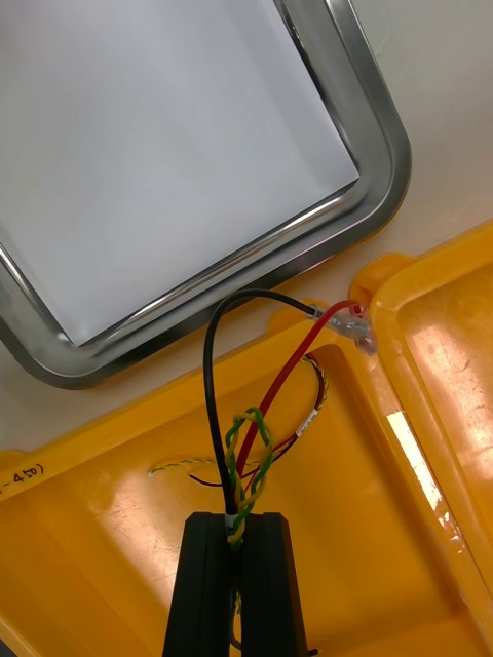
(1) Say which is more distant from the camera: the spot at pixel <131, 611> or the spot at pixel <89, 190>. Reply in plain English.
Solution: The spot at pixel <131, 611> is the farther one.
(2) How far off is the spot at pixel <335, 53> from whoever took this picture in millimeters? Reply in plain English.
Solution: Maybe 202 mm.
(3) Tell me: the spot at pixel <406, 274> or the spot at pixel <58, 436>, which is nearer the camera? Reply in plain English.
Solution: the spot at pixel <406, 274>
